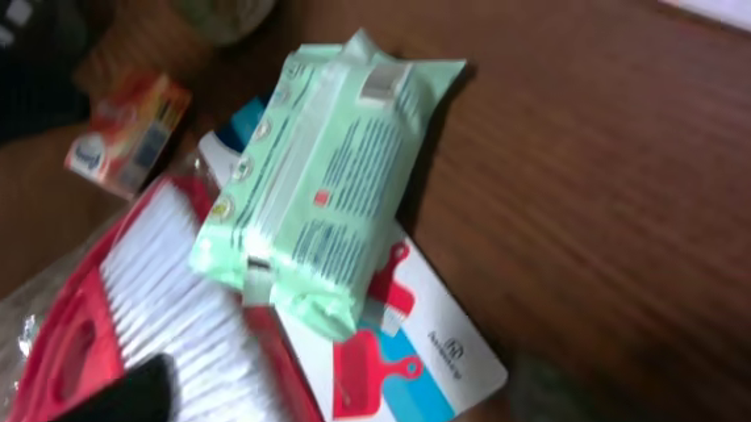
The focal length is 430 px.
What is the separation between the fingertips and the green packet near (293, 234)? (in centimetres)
roughly 7.9 cm

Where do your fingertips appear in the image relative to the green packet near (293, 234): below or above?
below

